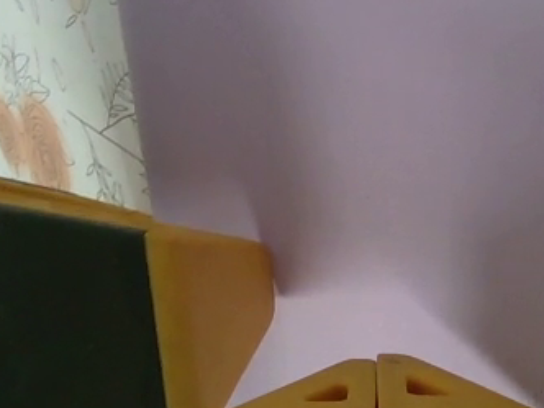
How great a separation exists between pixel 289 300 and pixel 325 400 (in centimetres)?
5.9

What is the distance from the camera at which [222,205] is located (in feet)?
0.492

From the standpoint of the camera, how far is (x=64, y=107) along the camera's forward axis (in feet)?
0.703

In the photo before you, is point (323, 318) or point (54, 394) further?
point (323, 318)

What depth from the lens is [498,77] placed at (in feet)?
0.264

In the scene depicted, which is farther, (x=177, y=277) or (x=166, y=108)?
(x=166, y=108)

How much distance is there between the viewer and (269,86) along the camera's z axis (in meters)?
0.122

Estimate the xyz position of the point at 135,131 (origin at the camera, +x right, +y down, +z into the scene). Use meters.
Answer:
(-0.035, -0.019, 0.177)

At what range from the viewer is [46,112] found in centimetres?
23.0

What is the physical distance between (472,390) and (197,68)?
0.092m

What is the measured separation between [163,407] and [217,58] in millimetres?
69

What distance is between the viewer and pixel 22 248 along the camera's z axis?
3.57 inches

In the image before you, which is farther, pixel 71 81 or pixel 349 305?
pixel 71 81

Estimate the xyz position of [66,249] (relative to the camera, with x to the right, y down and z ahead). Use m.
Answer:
(-0.027, 0.006, 0.093)

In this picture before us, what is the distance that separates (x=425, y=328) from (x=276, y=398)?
1.42 inches

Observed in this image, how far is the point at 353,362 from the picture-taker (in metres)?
0.089

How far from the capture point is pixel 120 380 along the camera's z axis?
0.320 feet

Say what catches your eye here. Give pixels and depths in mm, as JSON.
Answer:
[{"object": "paper", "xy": [340, 10], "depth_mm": 101}]
